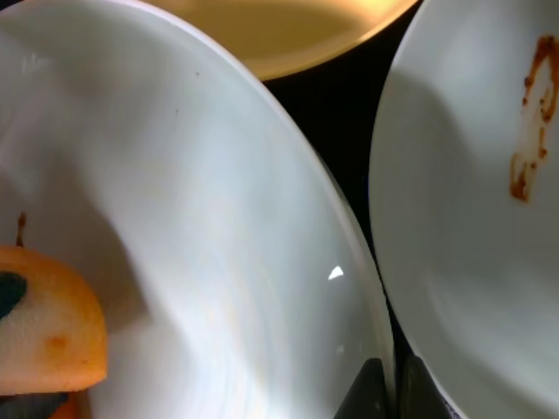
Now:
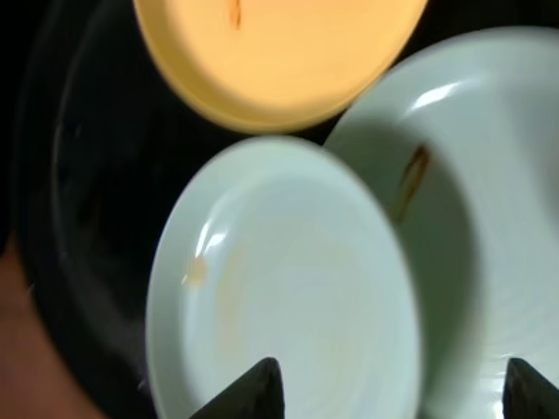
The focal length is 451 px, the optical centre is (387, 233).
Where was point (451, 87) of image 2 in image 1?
out of view
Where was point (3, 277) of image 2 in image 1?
out of view
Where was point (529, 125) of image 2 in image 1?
out of view
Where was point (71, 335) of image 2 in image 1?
out of view
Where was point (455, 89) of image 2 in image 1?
out of view
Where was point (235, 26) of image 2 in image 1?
out of view
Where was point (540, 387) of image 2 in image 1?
on the gripper
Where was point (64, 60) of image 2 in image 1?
out of view
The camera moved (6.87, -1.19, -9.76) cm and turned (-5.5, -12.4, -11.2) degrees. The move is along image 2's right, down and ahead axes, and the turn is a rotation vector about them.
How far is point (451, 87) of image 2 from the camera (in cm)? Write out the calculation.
In image 1: out of view, so can't triangulate
Depth by eye ≈ 19.7 cm
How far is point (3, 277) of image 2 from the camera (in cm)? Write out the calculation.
In image 1: out of view, so can't triangulate
Depth by eye ≈ 33.2 cm
